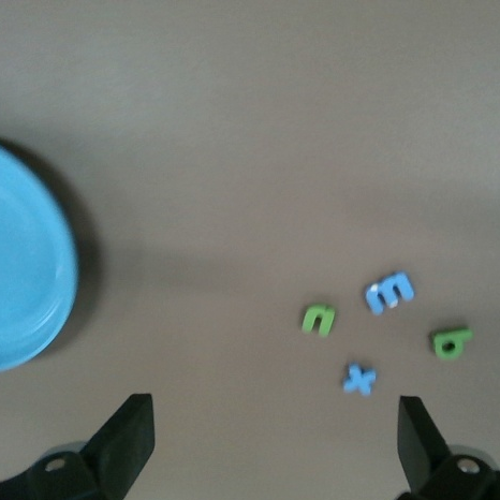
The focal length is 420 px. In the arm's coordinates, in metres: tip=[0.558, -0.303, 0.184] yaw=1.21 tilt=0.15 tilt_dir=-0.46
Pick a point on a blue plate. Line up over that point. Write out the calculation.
Blue plate: pixel (15, 252)
Where the gripper would land: (292, 283)
Error right in the image ≈ -0.227 m
Error up in the image ≈ 0.031 m
Image right, in the arm's axes = (cos(yaw), sin(yaw)) = (cos(1.21), sin(1.21)) = (0.353, 0.936)
Image up, in the arm's axes = (-sin(yaw), cos(yaw)) = (-0.936, 0.353)
Move = error right × image right + error up × image up = -0.227 × (0.353, 0.936) + 0.031 × (-0.936, 0.353) = (-0.109, -0.202) m
New position = tip + move = (0.558, -0.303) + (-0.109, -0.202) = (0.449, -0.505) m
Distance to move = √((-0.109)² + (-0.202)²) = 0.230 m
Lined up before moving (within 0.02 m)? 0.230 ≥ 0.02, so no
